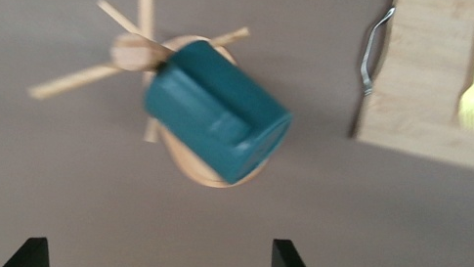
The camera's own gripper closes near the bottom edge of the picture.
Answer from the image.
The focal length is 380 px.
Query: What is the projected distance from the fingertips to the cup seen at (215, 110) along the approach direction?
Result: That'd be 9.9 centimeters.
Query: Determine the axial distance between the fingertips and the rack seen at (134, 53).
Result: About 8.7 centimeters along the axis.
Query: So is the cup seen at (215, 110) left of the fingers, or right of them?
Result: Right for the cup seen at (215, 110).
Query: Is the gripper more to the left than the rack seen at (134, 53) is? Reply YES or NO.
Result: NO
